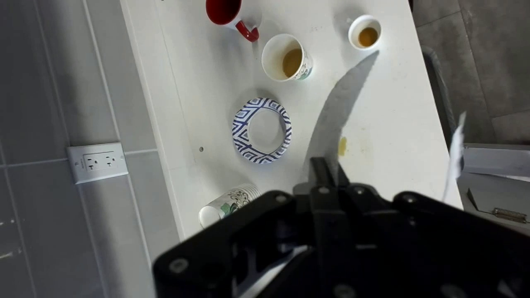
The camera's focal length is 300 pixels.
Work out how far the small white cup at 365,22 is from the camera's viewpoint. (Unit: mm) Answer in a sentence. Measured from the camera, the small white cup at 365,22 is 583 mm away.
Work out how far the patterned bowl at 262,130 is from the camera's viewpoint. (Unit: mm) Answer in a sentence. Measured from the camera, the patterned bowl at 262,130 is 724 mm away.
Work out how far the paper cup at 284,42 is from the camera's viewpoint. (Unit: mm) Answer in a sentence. Measured from the camera, the paper cup at 284,42 is 595 mm away.
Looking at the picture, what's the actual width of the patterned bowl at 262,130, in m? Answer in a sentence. The patterned bowl at 262,130 is roughly 0.146 m across.
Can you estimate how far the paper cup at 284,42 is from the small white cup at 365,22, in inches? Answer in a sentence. The distance separating the small white cup at 365,22 and the paper cup at 284,42 is roughly 6.3 in.
